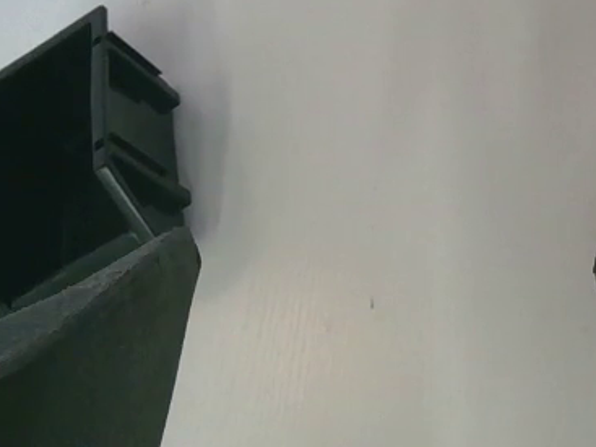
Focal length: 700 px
### Which is closer: point x=262, y=317, point x=578, y=306? Answer in JSON.
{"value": "point x=578, y=306"}

### closer one? point x=275, y=405 / point x=268, y=7
Answer in JSON.
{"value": "point x=275, y=405"}

### Compare the depth of point x=299, y=77 and point x=78, y=295; which is closer to the camera? Answer in JSON.
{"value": "point x=78, y=295"}

### Estimate depth: point x=548, y=317. (Unit: centimeters) Answer in JSON.
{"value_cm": 29.2}

### Can you estimate how far point x=262, y=317 is from point x=548, y=317 in centimeters? Answer in JSON.
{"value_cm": 15.1}

